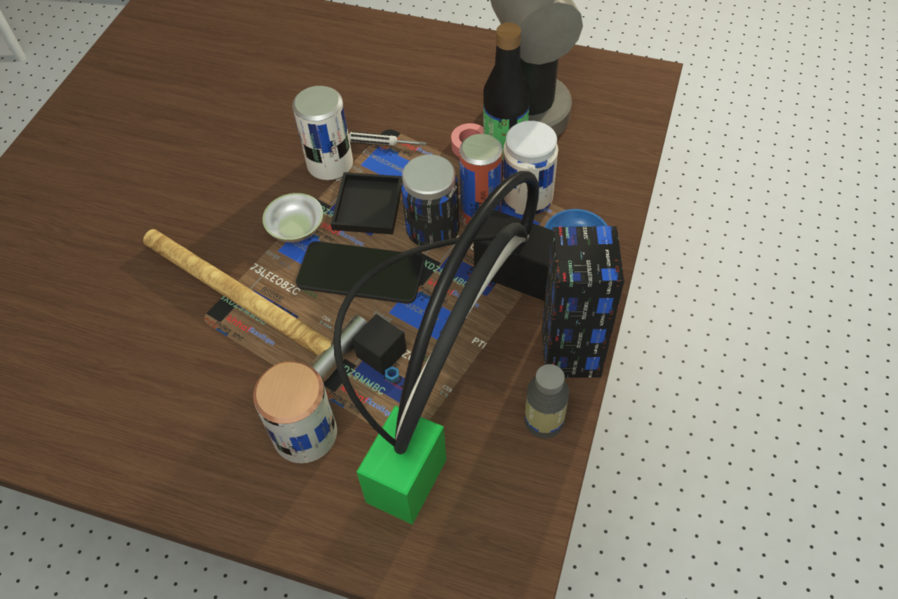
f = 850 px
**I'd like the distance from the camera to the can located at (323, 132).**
1119 millimetres

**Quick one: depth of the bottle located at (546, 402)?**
902 millimetres

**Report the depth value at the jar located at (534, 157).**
1057 millimetres

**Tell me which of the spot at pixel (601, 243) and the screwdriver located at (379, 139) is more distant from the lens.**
the screwdriver located at (379, 139)

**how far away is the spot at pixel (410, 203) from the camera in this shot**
1057 millimetres

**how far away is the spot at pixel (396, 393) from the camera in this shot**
1005 millimetres

